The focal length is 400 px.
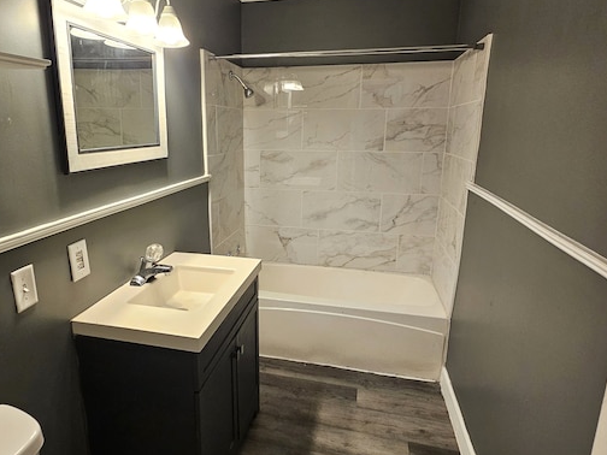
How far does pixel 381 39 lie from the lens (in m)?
2.81

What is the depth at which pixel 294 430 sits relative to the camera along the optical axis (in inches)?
82.0

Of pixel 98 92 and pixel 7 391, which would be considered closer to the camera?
pixel 7 391

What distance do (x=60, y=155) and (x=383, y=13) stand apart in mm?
2372

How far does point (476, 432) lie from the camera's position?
73.6 inches

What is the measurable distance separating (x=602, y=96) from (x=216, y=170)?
201 centimetres

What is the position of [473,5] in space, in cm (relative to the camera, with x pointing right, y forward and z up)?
(98, 235, 129)

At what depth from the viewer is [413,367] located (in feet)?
8.37

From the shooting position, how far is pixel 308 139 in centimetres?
309

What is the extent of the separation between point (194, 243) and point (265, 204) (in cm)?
107

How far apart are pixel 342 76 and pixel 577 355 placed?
7.84ft

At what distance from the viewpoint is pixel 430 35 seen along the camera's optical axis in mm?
2765

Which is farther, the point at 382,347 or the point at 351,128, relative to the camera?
the point at 351,128

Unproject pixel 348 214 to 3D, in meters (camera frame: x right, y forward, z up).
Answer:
(0.35, 3.18, 0.10)

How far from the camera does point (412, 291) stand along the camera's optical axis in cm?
308

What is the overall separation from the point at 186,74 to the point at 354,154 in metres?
1.45

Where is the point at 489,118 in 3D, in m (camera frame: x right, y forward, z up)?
(0.88, 1.94, 0.52)

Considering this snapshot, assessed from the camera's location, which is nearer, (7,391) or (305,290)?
(7,391)

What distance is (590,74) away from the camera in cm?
109

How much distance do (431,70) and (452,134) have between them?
49 centimetres

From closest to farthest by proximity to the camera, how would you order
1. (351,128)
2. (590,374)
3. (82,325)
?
(590,374), (82,325), (351,128)

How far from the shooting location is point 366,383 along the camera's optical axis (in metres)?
2.50

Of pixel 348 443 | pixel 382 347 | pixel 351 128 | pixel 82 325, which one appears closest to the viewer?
pixel 82 325
